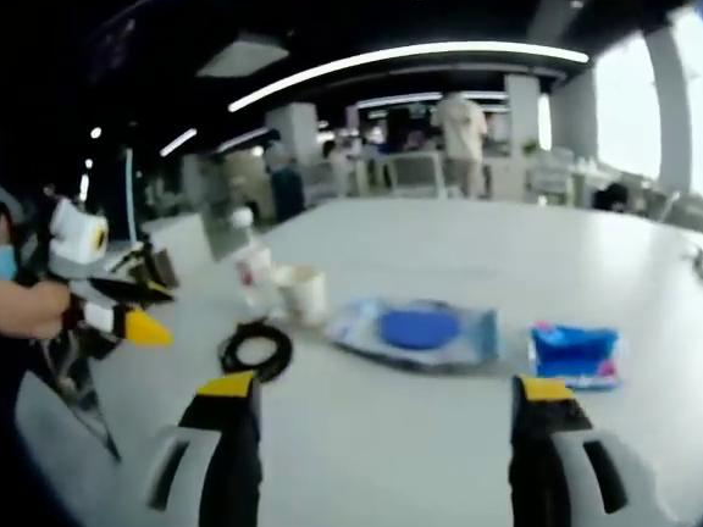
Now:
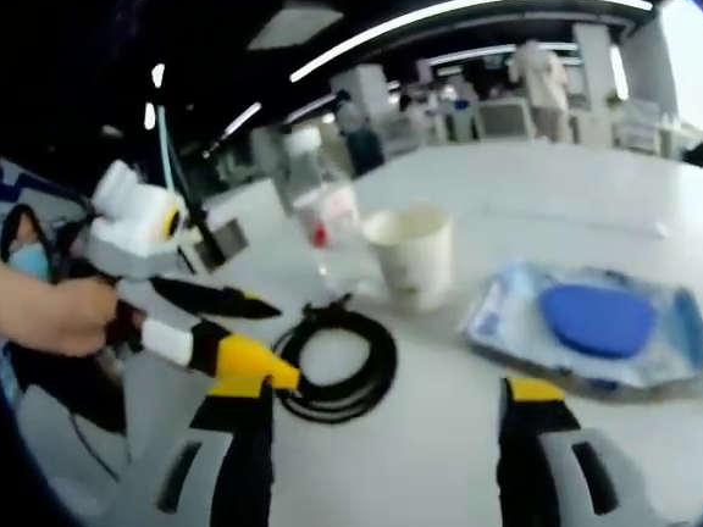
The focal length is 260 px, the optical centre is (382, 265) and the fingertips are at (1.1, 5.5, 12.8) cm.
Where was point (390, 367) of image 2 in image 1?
[287, 357]
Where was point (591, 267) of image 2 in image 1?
[423, 300]
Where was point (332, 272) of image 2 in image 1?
[255, 302]
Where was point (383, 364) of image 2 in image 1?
[284, 355]
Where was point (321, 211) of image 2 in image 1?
[250, 264]
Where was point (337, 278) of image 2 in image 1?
[258, 306]
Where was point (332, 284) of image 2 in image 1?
[255, 310]
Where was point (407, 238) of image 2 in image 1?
[298, 282]
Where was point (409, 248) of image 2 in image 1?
[299, 287]
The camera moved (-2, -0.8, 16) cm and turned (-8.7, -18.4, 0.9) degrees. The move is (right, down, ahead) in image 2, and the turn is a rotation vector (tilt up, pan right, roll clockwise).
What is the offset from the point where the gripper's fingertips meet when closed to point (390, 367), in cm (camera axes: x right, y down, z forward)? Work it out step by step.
In image 1: (287, 357)
Lens distortion: too large to triangulate
Estimated depth ~ 18.2 cm
Right of the camera ~ 0.6 cm
Down from the camera ~ 7.6 cm
From the fingertips = (right, down, depth) - fingertips = (0.6, 7.6, 18.2) - (1.1, 5.5, 12.8) = (-0.5, 2.1, 5.4) cm
Is that point where the fingertips would close? no
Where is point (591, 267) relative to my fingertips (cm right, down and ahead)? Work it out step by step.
In image 1: (423, 300)
Lens distortion: too large to triangulate
Estimated depth ~ 19.3 cm
Right of the camera ~ 20.4 cm
Down from the camera ~ 0.3 cm
From the fingertips = (right, down, depth) - fingertips = (20.4, 0.3, 19.3) - (1.1, 5.5, 12.8) = (19.3, -5.2, 6.5) cm
Is that point where the fingertips would close? no
